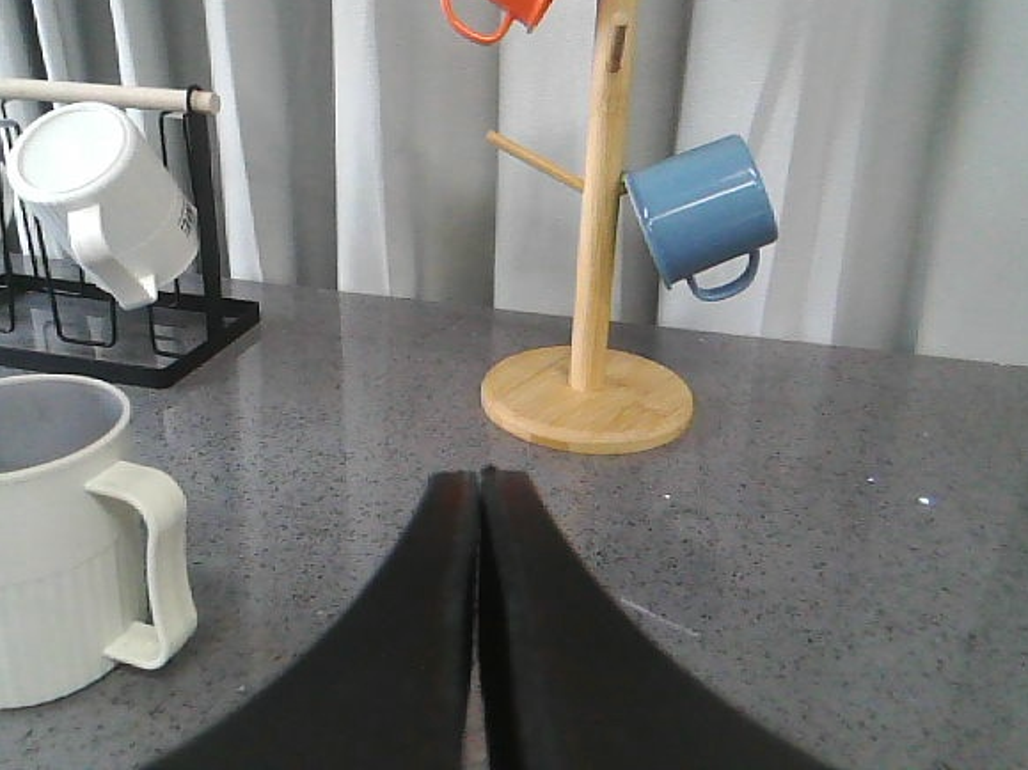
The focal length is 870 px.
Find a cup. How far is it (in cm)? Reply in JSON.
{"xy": [32, 565], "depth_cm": 29.8}
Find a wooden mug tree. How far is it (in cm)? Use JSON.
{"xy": [585, 398], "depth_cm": 54.1}
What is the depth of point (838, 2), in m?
0.58
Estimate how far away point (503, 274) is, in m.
0.72
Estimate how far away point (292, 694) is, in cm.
6.9
